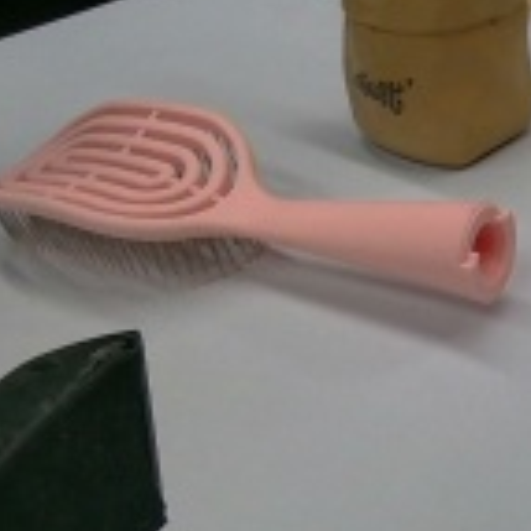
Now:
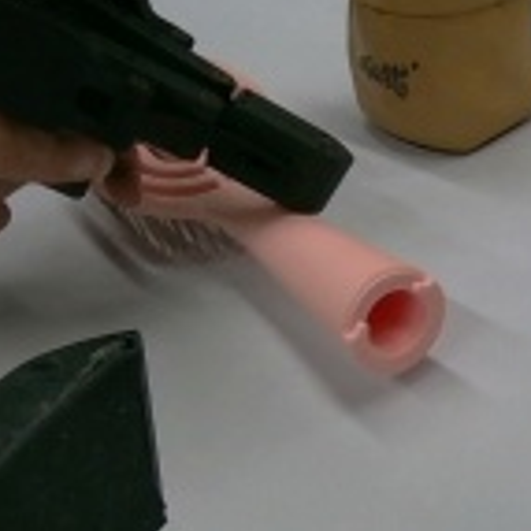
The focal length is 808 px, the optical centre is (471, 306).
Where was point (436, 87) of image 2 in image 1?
[431, 103]
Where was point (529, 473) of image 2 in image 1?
[526, 485]
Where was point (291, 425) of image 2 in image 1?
[290, 439]
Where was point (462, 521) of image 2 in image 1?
out of view
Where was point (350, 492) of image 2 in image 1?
[349, 505]
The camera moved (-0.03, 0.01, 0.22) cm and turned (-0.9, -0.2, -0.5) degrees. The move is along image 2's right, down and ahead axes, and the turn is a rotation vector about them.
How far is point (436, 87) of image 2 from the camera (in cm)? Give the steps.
Match in image 1: (431, 103)
Lens distortion: small
Without the rotation = (431, 103) rotated by (0.9, 0.2, 0.5) degrees = (436, 89)
Parallax in y = 89 - 87 = 2 px, too small to triangulate
Estimated depth ≈ 31.5 cm
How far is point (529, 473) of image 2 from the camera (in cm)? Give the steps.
Match in image 1: (526, 485)
Lens distortion: small
Without the rotation = (526, 485) rotated by (0.9, 0.2, 0.5) degrees = (527, 472)
Parallax in x = 527 - 529 = -2 px, too small to triangulate
Estimated depth ≈ 20.1 cm
